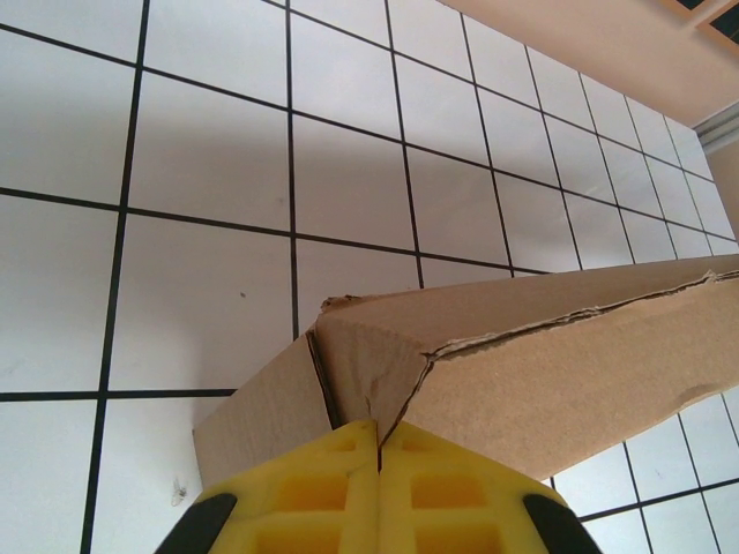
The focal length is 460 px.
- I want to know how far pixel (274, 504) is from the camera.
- 64 millimetres
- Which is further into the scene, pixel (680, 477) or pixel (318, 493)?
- Pixel (680, 477)
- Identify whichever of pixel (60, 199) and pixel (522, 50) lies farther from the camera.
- Pixel (522, 50)
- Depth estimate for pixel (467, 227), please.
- 385 millimetres
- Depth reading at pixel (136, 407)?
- 223 millimetres
